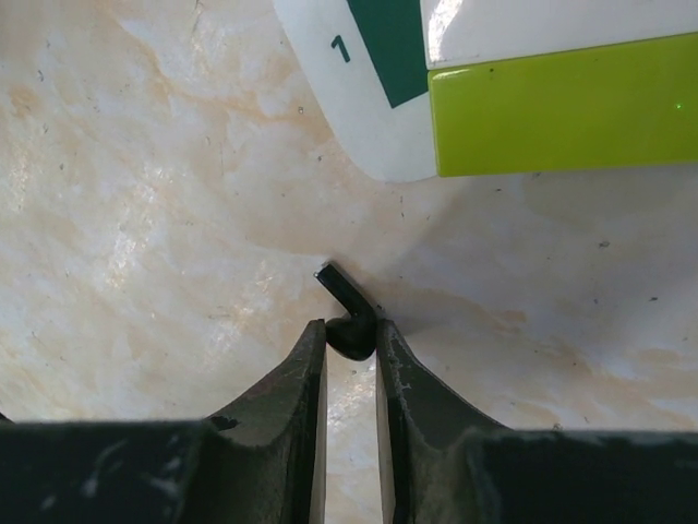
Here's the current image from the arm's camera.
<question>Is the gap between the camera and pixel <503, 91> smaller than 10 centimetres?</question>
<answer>yep</answer>
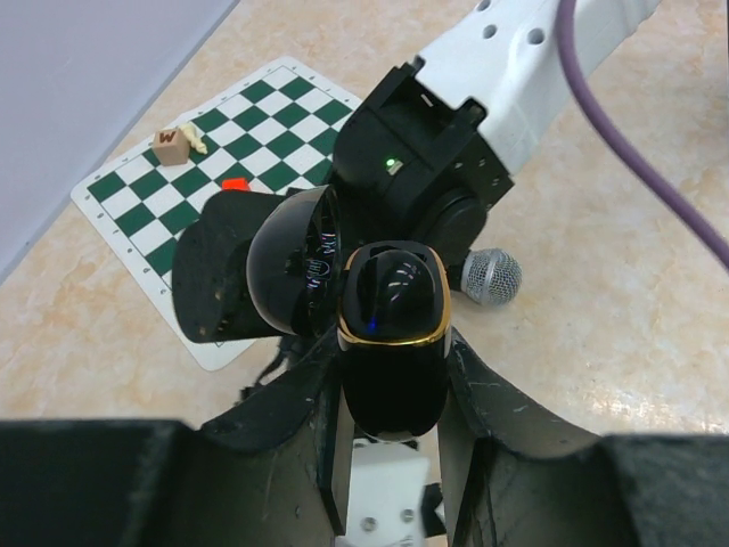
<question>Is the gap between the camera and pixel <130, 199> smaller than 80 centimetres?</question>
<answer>yep</answer>
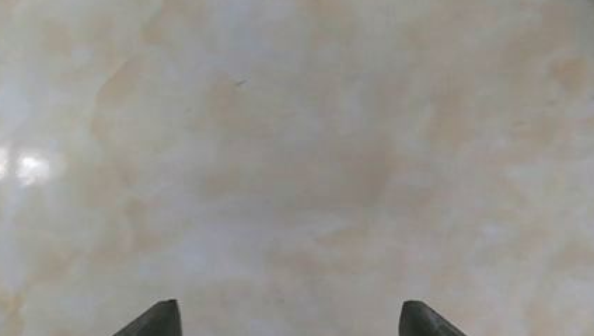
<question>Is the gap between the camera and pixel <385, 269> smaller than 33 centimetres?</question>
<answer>yep</answer>
